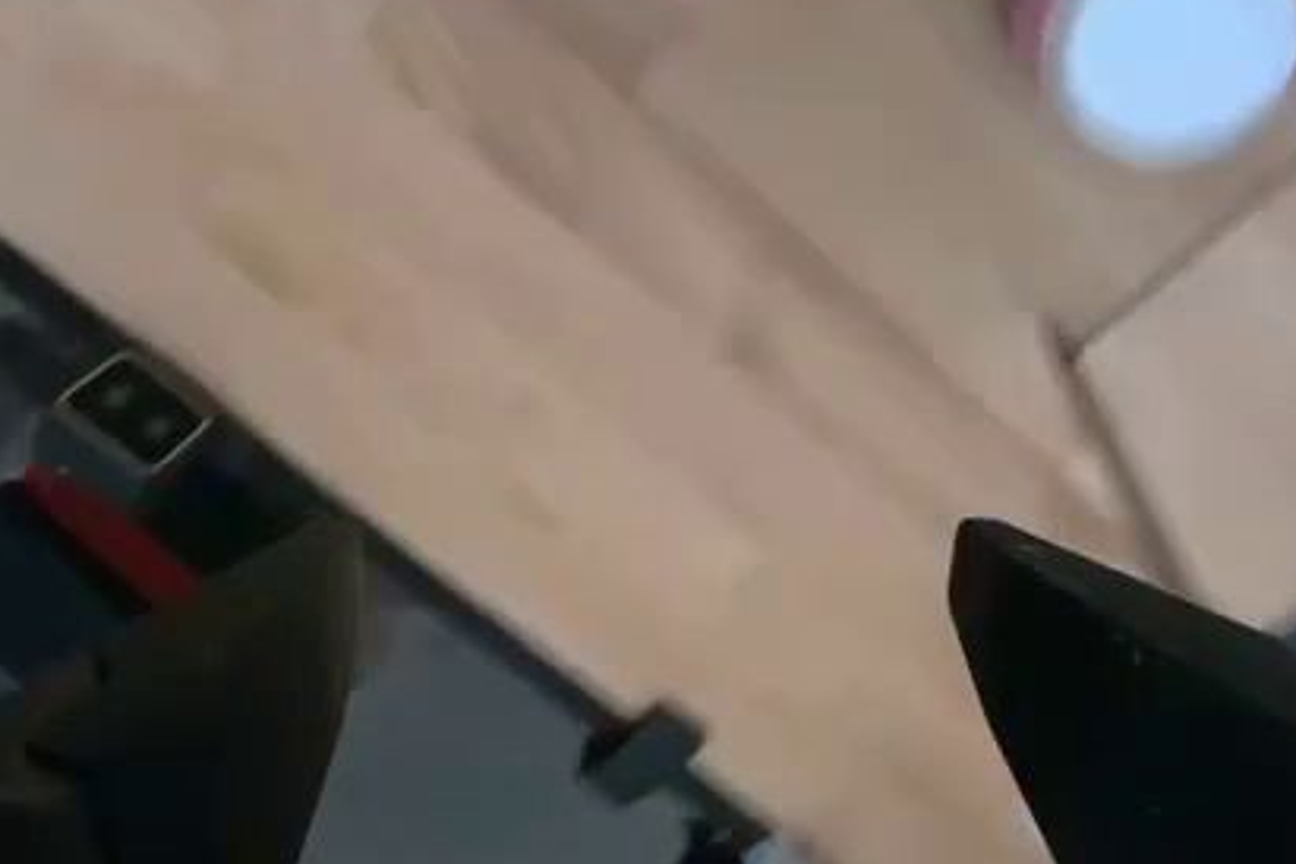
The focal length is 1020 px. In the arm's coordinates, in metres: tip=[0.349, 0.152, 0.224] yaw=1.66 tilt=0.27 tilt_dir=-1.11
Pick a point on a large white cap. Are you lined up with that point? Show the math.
Large white cap: pixel (1180, 33)
Where the gripper would land: (805, 121)
Gap right in the image ≈ 0.066 m
Gap up in the image ≈ 0.042 m
Image right, in the arm's axes = (cos(yaw), sin(yaw)) = (cos(1.66), sin(1.66)) = (-0.089, 0.996)
Image up, in the arm's axes = (-sin(yaw), cos(yaw)) = (-0.996, -0.089)
Move = gap right × image right + gap up × image up = 0.066 × (-0.089, 0.996) + 0.042 × (-0.996, -0.089) = (-0.048, 0.062) m
New position = tip + move = (0.349, 0.152) + (-0.048, 0.062) = (0.301, 0.214) m
Distance to move = √((-0.048)² + 0.062²) = 0.078 m
Lined up (within 0.02 m)? 0.078 ≥ 0.02, so no
